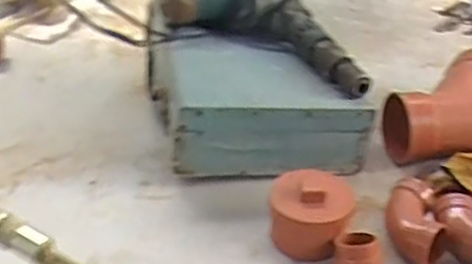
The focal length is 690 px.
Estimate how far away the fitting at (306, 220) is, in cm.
93.8
